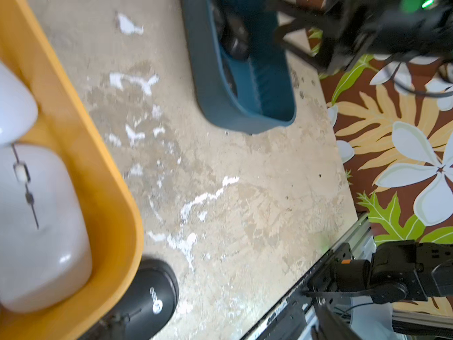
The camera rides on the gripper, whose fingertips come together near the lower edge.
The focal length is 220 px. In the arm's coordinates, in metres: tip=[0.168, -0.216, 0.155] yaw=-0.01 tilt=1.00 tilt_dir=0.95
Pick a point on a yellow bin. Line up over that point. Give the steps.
Yellow bin: at (111, 194)
Going straight down, the gripper lands at: (127, 297)
Gap right in the image ≈ -0.029 m
Gap up in the image ≈ 0.070 m
Image right, in the arm's axes = (cos(yaw), sin(yaw)) = (cos(-0.01), sin(-0.01)) = (1.000, -0.010)
Image up, in the arm's axes = (-sin(yaw), cos(yaw)) = (0.010, 1.000)
Move = gap right × image right + gap up × image up = -0.029 × (1.000, -0.010) + 0.070 × (0.010, 1.000) = (-0.028, 0.070) m
New position = tip + move = (0.168, -0.216) + (-0.028, 0.070) = (0.140, -0.146) m
Distance to move = √((-0.028)² + 0.070²) = 0.075 m
Lined up before the move (within 0.02 m)? 0.075 ≥ 0.02, so no
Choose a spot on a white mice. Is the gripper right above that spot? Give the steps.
White mice: at (24, 225)
Going straight down, the gripper lands at: (127, 297)
Gap right in the image ≈ -0.071 m
Gap up in the image ≈ 0.046 m
Image right, in the arm's axes = (cos(yaw), sin(yaw)) = (cos(-0.01), sin(-0.01)) = (1.000, -0.010)
Image up, in the arm's axes = (-sin(yaw), cos(yaw)) = (0.010, 1.000)
Move = gap right × image right + gap up × image up = -0.071 × (1.000, -0.010) + 0.046 × (0.010, 1.000) = (-0.071, 0.047) m
New position = tip + move = (0.168, -0.216) + (-0.071, 0.047) = (0.097, -0.169) m
Distance to move = √((-0.071)² + 0.047²) = 0.085 m
Lined up (within 0.02 m)? 0.085 ≥ 0.02, so no
